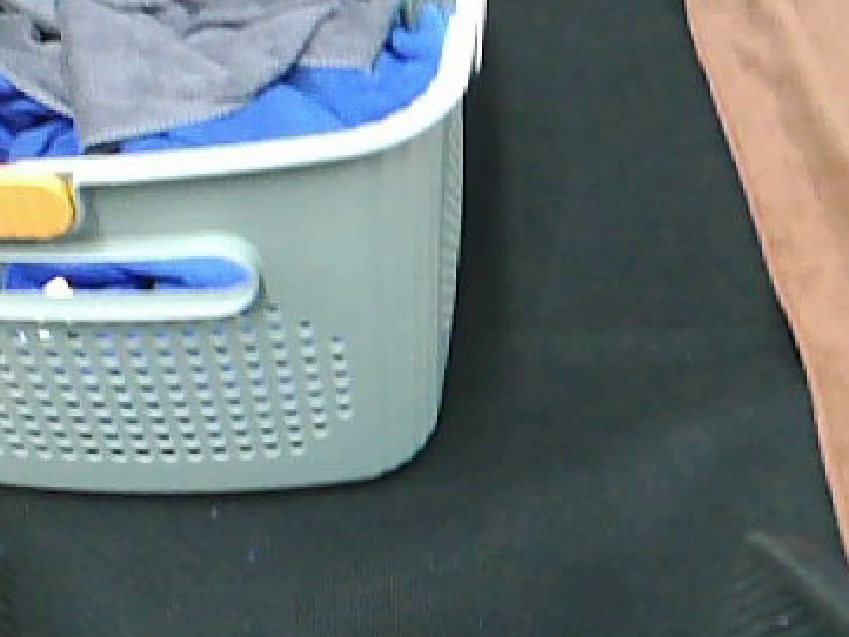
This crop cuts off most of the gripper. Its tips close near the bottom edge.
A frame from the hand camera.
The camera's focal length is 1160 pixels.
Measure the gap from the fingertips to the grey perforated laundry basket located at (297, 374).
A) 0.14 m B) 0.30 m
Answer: B)
